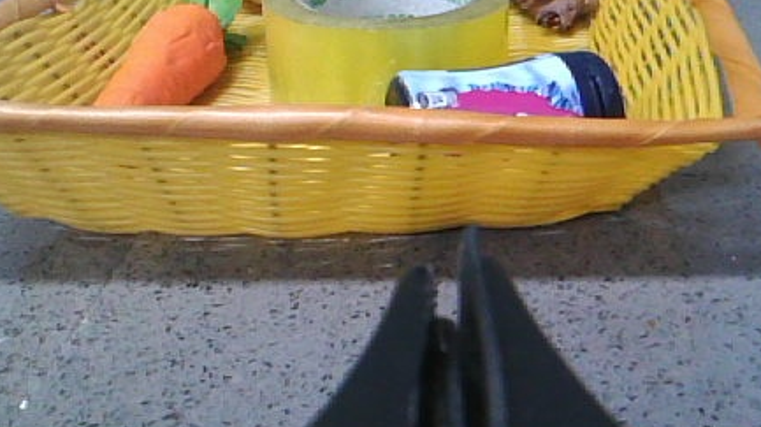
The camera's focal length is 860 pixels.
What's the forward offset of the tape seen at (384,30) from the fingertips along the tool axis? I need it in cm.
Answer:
approx. 22.9 centimeters
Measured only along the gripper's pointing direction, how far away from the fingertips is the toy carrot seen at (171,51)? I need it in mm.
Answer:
approx. 266 millimeters
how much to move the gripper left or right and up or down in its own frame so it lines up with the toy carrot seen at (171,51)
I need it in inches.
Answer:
4.8 inches to the left; 1.8 inches down
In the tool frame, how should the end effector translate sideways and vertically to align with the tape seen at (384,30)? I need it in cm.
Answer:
2.6 centimeters to the left; 2.6 centimeters down
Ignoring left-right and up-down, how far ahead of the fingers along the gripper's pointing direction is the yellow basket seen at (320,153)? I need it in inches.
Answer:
approx. 5.5 inches
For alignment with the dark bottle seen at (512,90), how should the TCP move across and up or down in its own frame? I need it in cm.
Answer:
2.2 centimeters to the right; 3.4 centimeters down
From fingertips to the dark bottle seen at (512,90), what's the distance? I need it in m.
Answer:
approx. 0.187 meters
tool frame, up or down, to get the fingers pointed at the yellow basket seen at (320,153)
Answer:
down
